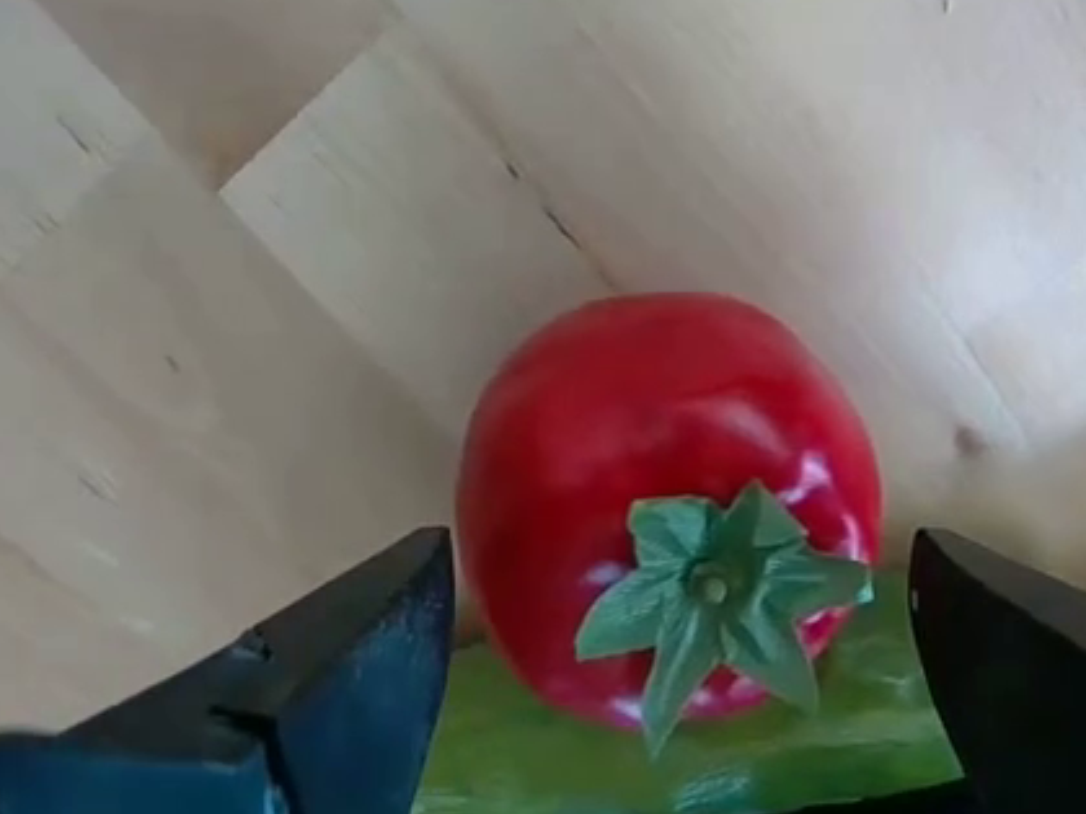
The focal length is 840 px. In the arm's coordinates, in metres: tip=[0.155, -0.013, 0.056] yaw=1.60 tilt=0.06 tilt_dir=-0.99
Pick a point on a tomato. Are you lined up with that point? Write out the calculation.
Tomato: pixel (668, 531)
Where the gripper would land: (694, 568)
Offset right in the image ≈ -0.004 m
Offset up in the image ≈ 0.005 m
Image right, in the arm's axes = (cos(yaw), sin(yaw)) = (cos(1.60), sin(1.60)) = (-0.029, 1.000)
Image up, in the arm's axes = (-sin(yaw), cos(yaw)) = (-1.000, -0.029)
Move = offset right × image right + offset up × image up = -0.004 × (-0.029, 1.000) + 0.005 × (-1.000, -0.029) = (-0.005, -0.004) m
Target = tip + move = (0.155, -0.013) + (-0.005, -0.004) = (0.150, -0.017) m
Distance to move = √((-0.005)² + (-0.004)²) = 0.006 m
Lined up (within 0.02 m)? 0.006 < 0.02, so yes
